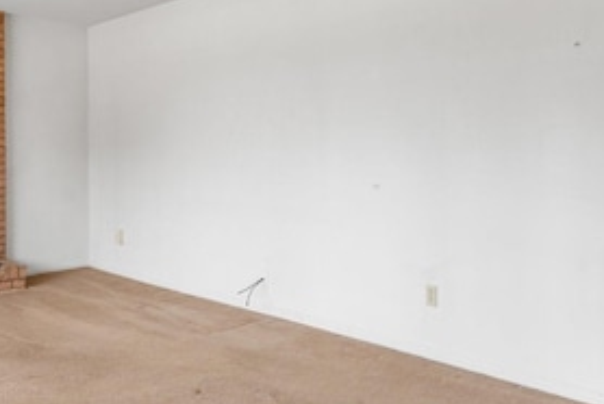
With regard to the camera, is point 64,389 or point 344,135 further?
point 344,135

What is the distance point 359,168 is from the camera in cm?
368

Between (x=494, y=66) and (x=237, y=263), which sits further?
(x=237, y=263)

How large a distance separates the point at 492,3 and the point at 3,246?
14.6 ft

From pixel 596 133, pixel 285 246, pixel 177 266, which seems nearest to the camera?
pixel 596 133

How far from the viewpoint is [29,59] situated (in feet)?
18.2

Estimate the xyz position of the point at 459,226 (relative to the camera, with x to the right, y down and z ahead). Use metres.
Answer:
(0.80, 0.12, 3.23)

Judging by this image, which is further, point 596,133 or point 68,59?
point 68,59

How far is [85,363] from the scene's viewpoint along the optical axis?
11.2 feet

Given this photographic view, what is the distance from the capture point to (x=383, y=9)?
3.47 meters

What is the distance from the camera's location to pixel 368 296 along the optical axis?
146 inches

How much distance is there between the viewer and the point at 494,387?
3.00 metres

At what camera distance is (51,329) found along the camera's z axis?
4040mm

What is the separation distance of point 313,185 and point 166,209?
167cm

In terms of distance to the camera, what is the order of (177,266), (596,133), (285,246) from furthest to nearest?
1. (177,266)
2. (285,246)
3. (596,133)

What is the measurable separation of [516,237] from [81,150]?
4319mm

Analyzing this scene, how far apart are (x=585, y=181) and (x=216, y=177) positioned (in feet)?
8.72

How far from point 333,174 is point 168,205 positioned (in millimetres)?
1806

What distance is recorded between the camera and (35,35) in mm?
5568

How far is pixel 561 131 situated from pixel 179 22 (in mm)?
3151

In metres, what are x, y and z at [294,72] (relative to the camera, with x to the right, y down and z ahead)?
(-0.05, -0.83, 4.01)

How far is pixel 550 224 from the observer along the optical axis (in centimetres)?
289

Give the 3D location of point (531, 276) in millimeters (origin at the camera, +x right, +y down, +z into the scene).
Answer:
(1067, 341, 2979)
